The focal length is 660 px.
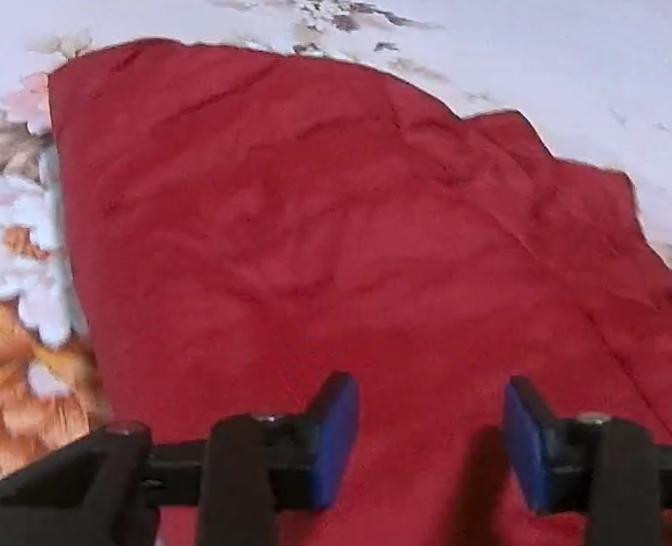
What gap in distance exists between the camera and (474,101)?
0.465 m

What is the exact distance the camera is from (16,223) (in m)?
0.308

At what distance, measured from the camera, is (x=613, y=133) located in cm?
47.5

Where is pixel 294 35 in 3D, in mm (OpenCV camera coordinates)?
(-37, -192, 510)

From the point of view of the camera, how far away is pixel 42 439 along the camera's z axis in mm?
229

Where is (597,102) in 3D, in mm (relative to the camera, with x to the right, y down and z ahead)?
(220, -144, 509)

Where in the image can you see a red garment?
(359, 236)

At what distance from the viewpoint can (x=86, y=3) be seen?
1.577 feet

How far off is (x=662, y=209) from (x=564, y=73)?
192mm

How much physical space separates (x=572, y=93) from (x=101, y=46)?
380mm

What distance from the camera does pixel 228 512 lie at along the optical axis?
0.076 meters

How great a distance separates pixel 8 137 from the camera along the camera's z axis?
1.164ft

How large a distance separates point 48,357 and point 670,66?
2.155 feet

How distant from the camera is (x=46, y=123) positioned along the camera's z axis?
14.56 inches
